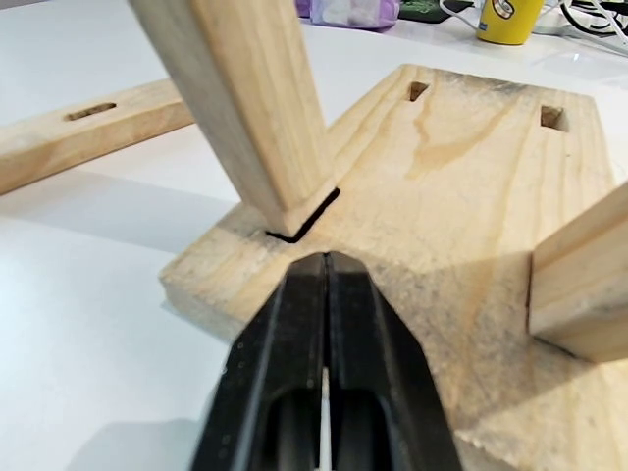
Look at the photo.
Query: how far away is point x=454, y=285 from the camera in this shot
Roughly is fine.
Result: 4 in or so.
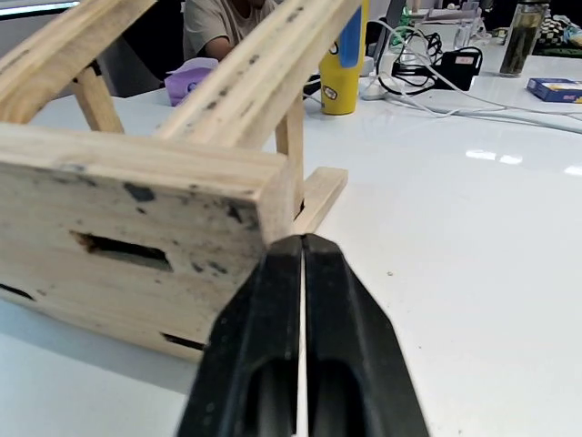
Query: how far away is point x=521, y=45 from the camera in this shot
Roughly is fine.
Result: 25 in or so.
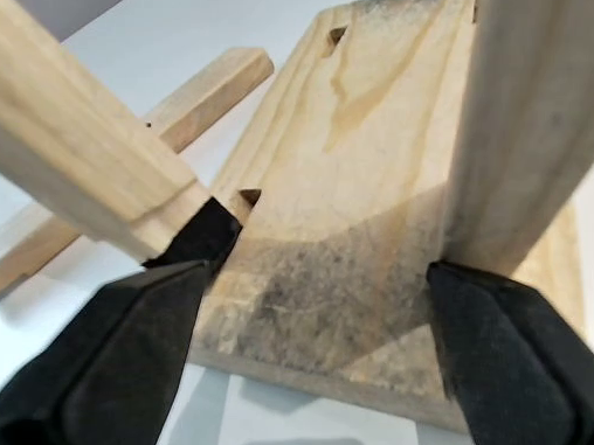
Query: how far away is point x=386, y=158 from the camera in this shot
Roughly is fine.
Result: 5 in or so.
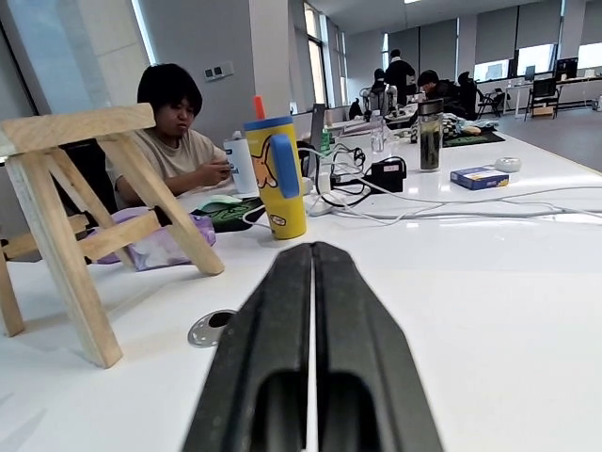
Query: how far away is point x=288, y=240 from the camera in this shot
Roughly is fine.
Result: 21 in or so.
